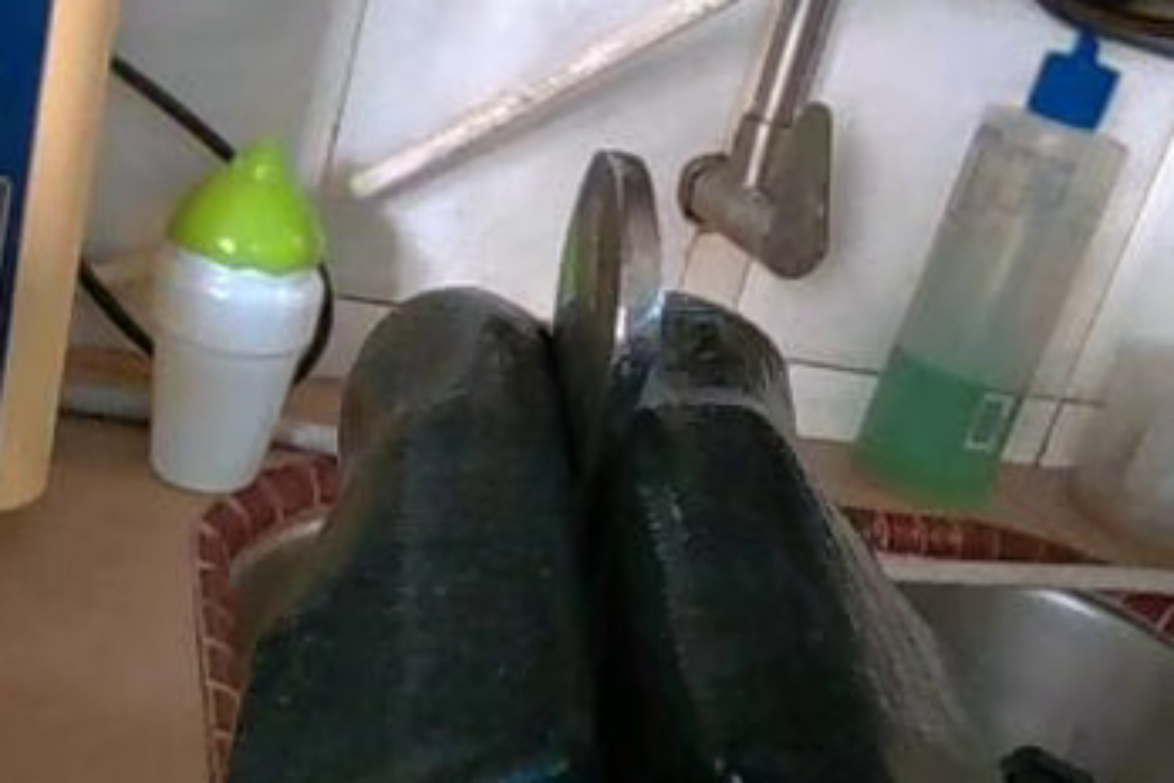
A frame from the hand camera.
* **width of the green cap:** 4.0 cm
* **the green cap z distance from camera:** 42.0 cm
